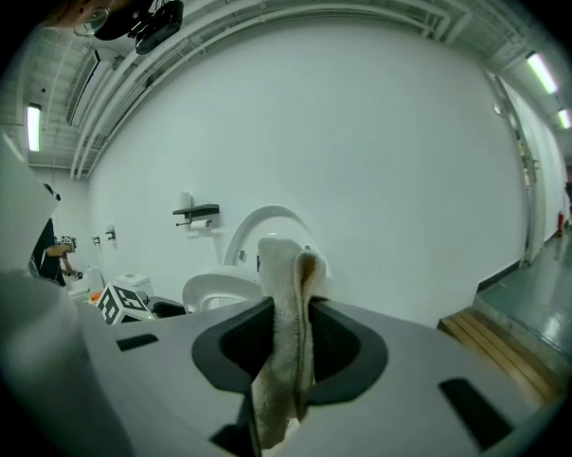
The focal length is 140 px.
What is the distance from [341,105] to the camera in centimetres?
57.2

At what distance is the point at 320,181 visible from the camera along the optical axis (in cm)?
64.0

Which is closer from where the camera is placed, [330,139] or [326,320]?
[326,320]

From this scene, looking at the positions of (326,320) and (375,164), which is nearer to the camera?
(326,320)

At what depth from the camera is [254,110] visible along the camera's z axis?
0.67 m

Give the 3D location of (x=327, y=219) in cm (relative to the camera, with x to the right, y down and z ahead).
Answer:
(19.3, -4.5, 65.4)

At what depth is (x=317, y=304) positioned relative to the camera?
0.09 metres

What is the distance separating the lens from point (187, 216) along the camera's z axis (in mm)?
815

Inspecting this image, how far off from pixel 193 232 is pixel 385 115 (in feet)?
4.22

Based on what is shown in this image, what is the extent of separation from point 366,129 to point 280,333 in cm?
84.1

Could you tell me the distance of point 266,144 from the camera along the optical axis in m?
0.67

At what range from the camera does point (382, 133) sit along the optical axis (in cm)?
54.9

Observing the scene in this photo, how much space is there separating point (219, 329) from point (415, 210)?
2.792 feet

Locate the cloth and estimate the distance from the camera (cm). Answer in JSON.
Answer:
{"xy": [283, 340], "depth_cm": 8.6}

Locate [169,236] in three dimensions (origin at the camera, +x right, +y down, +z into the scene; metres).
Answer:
(-0.836, 0.053, 0.877)

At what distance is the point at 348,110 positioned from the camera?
568 mm

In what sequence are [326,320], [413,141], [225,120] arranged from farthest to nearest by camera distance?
1. [225,120]
2. [413,141]
3. [326,320]

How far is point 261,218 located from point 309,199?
244 mm
